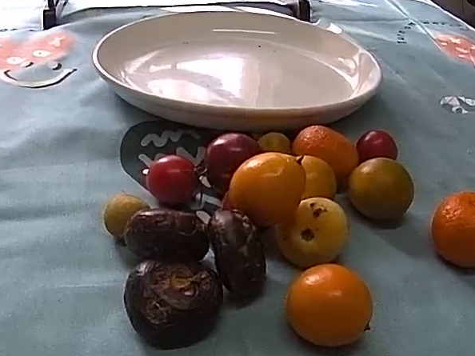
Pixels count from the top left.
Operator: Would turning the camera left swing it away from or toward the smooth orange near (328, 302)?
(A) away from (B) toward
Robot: (A) away from
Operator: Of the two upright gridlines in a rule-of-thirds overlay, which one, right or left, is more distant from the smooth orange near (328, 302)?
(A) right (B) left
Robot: (B) left
